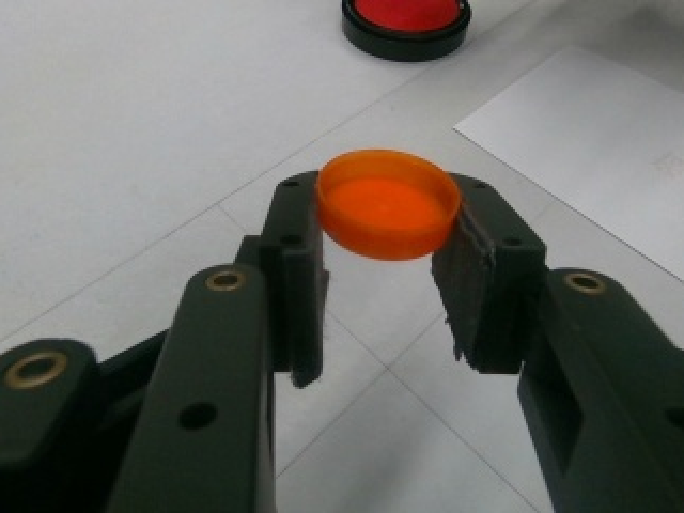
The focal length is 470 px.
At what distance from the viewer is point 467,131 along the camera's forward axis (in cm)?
21.0

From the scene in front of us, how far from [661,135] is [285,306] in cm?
21.5

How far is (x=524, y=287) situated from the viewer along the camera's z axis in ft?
0.246

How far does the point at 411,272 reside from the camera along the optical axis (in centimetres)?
16.8

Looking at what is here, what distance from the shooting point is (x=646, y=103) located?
0.223 metres

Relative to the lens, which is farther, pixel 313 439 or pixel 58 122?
pixel 58 122

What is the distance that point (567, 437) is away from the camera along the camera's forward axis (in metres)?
0.065

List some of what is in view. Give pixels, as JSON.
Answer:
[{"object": "shallow orange cap", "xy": [387, 201]}]

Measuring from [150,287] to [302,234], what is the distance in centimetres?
10.3

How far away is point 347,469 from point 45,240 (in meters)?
0.136

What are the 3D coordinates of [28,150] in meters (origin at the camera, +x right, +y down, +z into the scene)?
(-0.132, -0.045, 0.197)

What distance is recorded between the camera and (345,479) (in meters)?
0.130

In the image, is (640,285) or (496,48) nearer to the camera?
(640,285)

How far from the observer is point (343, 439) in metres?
0.136

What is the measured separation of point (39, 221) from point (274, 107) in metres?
0.108

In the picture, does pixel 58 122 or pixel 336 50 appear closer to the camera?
pixel 58 122

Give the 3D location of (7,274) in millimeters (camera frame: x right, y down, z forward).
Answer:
(-118, 6, 164)

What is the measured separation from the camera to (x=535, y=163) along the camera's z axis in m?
0.199
